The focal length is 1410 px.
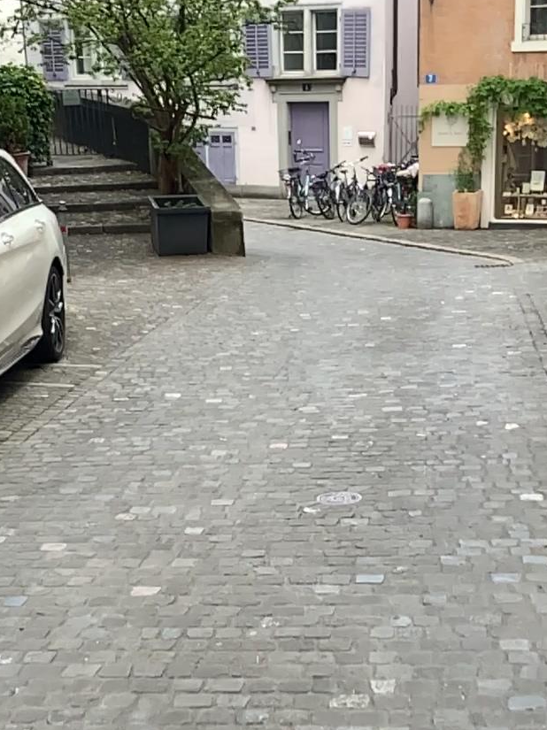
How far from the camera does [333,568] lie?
464 cm

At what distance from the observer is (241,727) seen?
3.49 m

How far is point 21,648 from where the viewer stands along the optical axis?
4080 mm

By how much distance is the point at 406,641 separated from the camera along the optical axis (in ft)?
13.2
